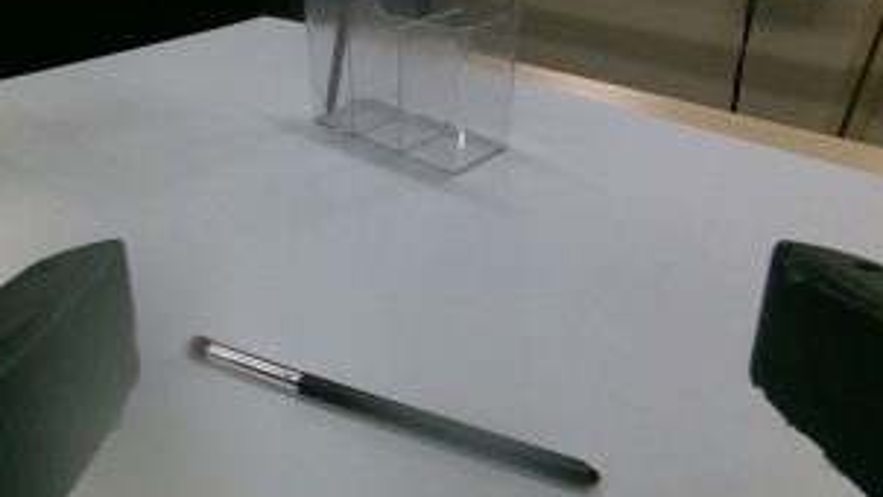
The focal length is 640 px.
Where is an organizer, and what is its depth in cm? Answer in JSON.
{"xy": [413, 27], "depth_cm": 34.3}
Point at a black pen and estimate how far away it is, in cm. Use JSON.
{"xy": [565, 469], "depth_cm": 19.4}
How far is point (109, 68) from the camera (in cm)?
55.3
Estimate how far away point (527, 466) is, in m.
0.198
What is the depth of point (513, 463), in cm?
20.0
